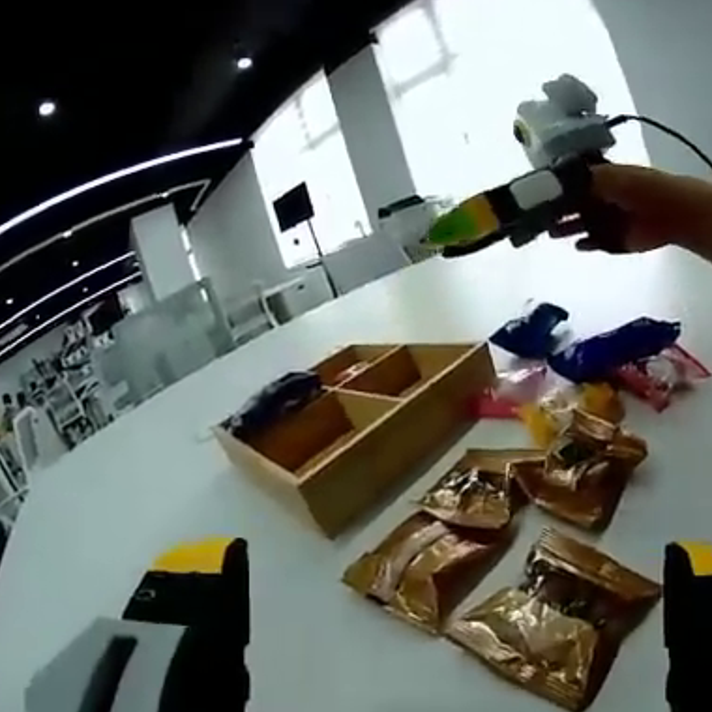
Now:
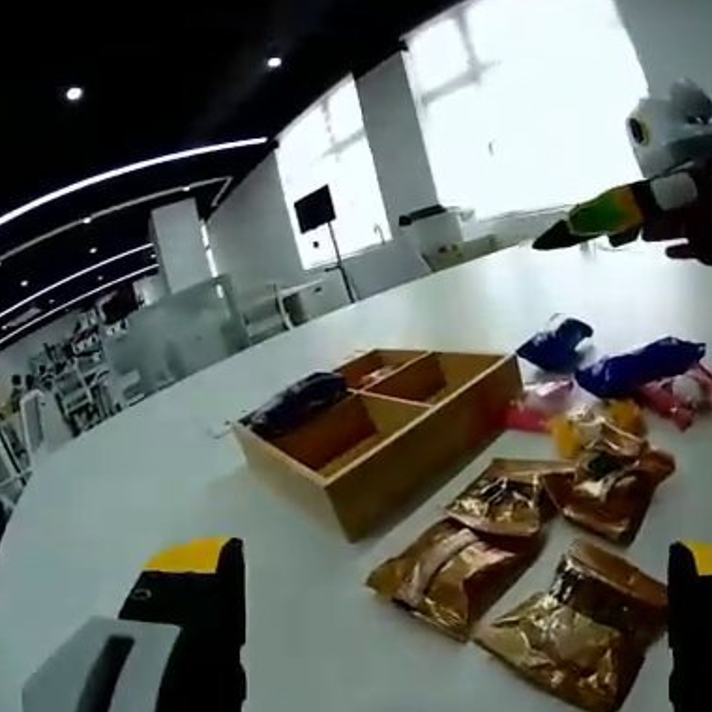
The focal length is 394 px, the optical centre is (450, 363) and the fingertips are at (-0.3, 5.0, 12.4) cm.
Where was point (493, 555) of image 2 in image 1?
[464, 548]
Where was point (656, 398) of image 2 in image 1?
[632, 380]
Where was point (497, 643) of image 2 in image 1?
[467, 637]
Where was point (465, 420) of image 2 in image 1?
[437, 412]
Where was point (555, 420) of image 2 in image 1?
[527, 408]
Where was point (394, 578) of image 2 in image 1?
[368, 573]
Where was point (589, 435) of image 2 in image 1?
[561, 421]
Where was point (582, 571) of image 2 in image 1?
[553, 563]
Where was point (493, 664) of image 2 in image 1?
[466, 659]
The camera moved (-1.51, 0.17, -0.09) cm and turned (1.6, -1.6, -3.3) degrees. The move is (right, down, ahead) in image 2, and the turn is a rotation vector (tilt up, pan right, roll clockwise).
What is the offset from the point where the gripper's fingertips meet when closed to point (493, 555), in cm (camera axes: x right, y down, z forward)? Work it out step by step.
Match in image 1: (464, 548)
Lens distortion: too large to triangulate
Estimated depth ~ 17.9 cm
Right of the camera ~ 2.1 cm
Down from the camera ~ 9.6 cm
From the fingertips = (right, down, depth) - fingertips = (2.1, 9.6, 17.9) - (-0.3, 5.0, 12.4) = (2.4, 4.6, 5.5) cm
If I closed now, would that point be between the fingertips? no
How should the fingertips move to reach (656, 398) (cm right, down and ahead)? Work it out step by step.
Match in image 1: (632, 380)
Lens distortion: too large to triangulate
Estimated depth ~ 27.0 cm
Right of the camera ~ 15.7 cm
Down from the camera ~ 2.6 cm
From the fingertips = (right, down, depth) - fingertips = (15.7, 2.6, 27.0) - (-0.3, 5.0, 12.4) = (16.0, -2.4, 14.6) cm
If I closed now, would that point be between the fingertips? no
